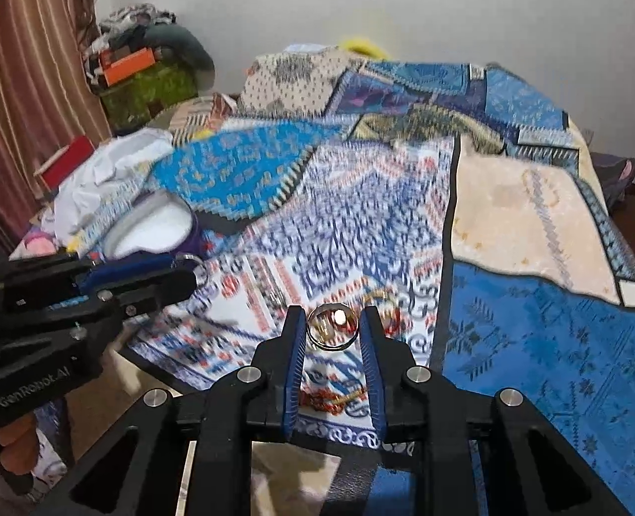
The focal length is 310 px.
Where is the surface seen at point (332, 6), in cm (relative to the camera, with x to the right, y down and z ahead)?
(5.9, -116.9, 107.7)

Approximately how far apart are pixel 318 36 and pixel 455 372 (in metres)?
1.573

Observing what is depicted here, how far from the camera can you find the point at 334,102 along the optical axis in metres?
0.590

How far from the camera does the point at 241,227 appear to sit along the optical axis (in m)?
0.287

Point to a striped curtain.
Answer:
(5, 62)

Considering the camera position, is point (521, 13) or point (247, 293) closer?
point (247, 293)

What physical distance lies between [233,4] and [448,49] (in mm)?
1119

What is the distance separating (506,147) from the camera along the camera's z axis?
14.72 inches

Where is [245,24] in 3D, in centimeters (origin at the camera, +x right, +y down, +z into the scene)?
(-39.5, -122.1, 124.2)

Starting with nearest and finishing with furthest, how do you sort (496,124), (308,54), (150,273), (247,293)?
(150,273) < (247,293) < (496,124) < (308,54)

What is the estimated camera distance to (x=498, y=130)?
463 millimetres

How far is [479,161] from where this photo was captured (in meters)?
0.275

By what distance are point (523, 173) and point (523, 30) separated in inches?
50.19

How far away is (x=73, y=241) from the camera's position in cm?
58.2

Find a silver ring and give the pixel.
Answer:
[330, 326]

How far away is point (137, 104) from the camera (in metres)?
1.275

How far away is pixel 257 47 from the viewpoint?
133.8cm

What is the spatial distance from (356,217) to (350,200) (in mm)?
25

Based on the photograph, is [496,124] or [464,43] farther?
[464,43]
